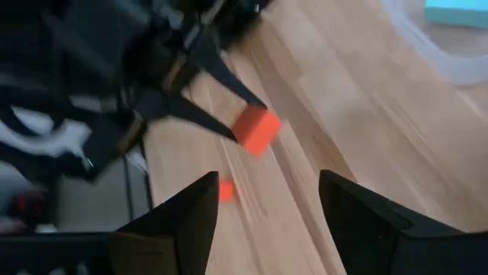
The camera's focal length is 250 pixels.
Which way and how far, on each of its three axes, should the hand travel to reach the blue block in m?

right by 0.199, up by 0.087, forward by 0.179

